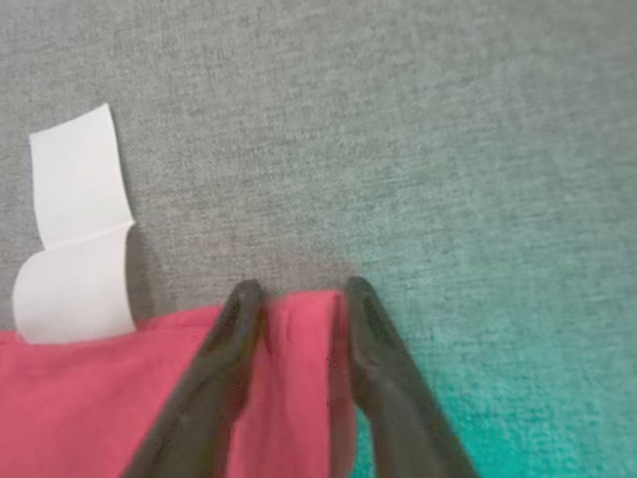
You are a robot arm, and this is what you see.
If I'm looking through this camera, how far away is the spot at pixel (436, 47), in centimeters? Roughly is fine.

10

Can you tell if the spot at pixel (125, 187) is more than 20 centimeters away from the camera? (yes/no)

no

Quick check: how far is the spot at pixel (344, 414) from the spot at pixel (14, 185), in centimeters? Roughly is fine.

11

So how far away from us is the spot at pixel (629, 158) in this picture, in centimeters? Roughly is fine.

9

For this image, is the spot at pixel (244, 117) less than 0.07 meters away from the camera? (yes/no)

no

